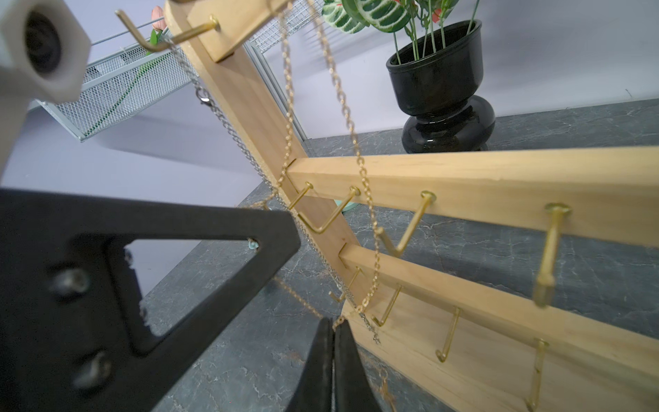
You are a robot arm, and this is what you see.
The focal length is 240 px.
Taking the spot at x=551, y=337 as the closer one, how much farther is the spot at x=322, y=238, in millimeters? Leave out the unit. 72
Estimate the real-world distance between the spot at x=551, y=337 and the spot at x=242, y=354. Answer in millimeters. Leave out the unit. 310
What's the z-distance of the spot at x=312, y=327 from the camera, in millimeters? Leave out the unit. 283
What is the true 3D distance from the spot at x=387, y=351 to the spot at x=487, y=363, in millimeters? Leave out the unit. 78
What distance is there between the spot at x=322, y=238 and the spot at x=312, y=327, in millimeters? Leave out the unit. 148
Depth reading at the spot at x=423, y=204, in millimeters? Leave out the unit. 96
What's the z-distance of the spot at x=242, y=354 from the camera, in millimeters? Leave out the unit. 302
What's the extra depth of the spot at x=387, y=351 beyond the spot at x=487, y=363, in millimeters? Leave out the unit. 37
